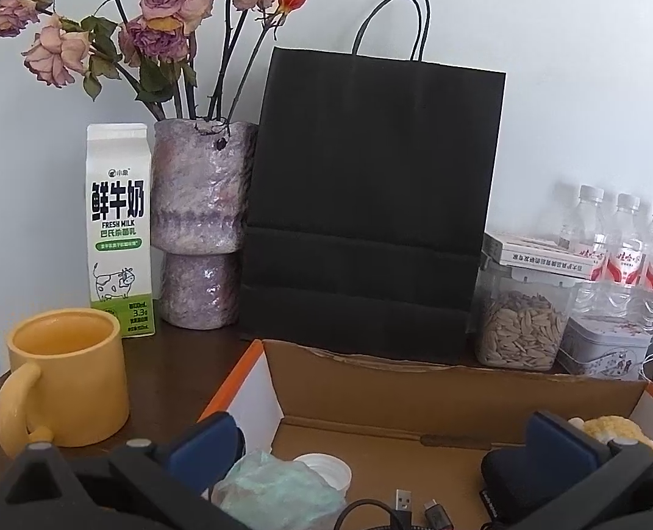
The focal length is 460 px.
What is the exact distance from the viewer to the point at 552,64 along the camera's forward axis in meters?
0.515

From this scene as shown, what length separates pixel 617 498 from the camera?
6.0 centimetres

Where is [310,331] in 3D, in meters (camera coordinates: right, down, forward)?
(-0.018, 0.074, 0.505)

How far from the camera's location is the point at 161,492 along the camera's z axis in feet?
0.236

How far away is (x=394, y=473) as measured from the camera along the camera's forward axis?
29.6 cm

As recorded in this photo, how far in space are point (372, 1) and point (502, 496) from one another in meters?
0.569

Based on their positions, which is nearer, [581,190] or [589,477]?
[589,477]

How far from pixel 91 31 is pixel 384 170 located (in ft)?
1.203

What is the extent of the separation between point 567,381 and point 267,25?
15.17 inches

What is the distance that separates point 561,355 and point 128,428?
1.575 feet

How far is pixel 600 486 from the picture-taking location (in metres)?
0.064

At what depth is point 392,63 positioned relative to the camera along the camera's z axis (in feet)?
1.475

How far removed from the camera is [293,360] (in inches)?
13.28

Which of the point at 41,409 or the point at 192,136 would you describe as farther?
the point at 192,136

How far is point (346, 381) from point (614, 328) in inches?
14.12

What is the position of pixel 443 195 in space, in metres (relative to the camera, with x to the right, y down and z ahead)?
(0.120, -0.073, 0.458)

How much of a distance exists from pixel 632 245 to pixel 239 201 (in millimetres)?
508

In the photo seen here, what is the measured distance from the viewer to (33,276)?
65.3 cm

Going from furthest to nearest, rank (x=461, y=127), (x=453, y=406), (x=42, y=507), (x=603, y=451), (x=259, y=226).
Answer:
1. (x=259, y=226)
2. (x=461, y=127)
3. (x=453, y=406)
4. (x=603, y=451)
5. (x=42, y=507)

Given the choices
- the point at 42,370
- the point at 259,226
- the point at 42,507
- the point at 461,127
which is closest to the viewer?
the point at 42,507

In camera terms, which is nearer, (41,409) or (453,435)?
(41,409)

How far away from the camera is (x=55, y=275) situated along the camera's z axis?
648 mm

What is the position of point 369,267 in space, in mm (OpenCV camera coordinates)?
(45, 2, 485)
